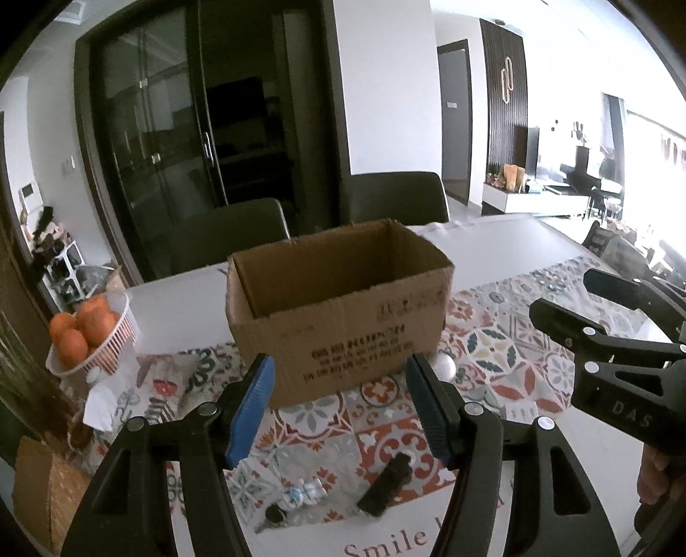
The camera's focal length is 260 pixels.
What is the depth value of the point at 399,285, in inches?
10
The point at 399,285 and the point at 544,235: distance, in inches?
28
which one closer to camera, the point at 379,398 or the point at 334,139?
point at 379,398
